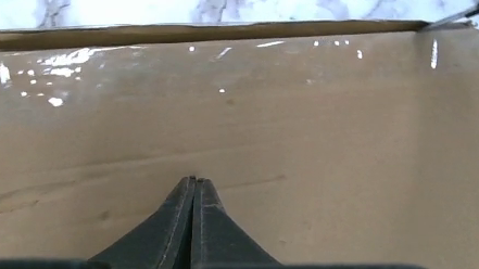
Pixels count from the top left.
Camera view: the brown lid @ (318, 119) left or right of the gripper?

The brown lid @ (318, 119)? right.

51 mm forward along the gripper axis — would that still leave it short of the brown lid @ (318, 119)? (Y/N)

N.

